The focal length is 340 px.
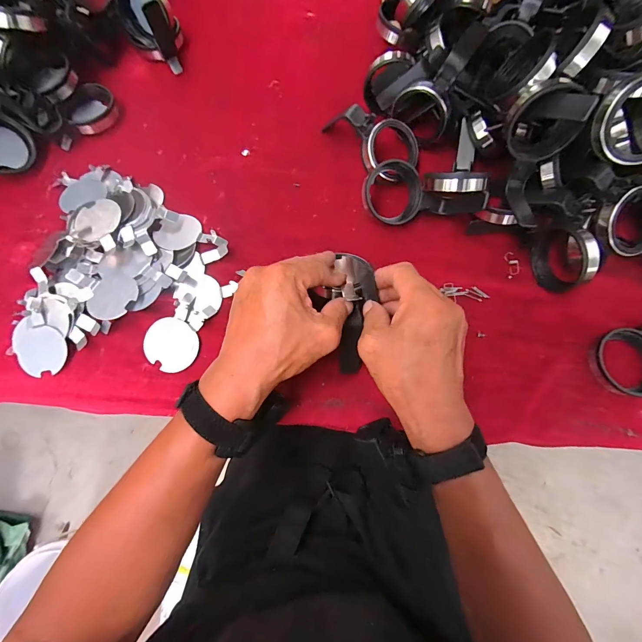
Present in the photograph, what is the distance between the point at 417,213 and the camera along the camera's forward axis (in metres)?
0.41

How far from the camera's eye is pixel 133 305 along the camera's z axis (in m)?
0.38

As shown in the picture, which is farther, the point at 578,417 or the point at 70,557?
the point at 578,417

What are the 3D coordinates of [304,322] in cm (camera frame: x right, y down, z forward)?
(-1.4, 0.2, 27.7)

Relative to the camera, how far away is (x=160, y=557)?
26.0 cm

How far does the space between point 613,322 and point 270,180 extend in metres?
0.44

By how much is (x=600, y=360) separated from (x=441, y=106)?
340 millimetres

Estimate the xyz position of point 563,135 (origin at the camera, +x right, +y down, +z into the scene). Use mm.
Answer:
(256, -196, 361)

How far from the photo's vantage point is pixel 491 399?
372mm

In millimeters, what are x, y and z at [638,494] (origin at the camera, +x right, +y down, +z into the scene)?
(923, 506, 993)

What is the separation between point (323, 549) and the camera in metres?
0.40

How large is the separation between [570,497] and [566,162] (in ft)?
3.62

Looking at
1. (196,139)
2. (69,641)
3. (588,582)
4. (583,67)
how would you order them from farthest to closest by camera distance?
(588,582)
(196,139)
(583,67)
(69,641)

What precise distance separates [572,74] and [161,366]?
508 millimetres

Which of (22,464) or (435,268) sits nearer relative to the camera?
(435,268)

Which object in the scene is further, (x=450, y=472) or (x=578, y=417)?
(x=578, y=417)

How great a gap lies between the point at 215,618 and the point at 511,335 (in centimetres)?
43.2

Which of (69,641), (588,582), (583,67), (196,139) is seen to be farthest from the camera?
(588,582)

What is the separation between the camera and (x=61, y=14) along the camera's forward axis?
436mm

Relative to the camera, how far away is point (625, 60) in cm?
32.3

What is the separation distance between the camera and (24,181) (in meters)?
0.44

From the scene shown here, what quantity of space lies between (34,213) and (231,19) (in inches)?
15.81

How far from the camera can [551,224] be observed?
0.38 metres
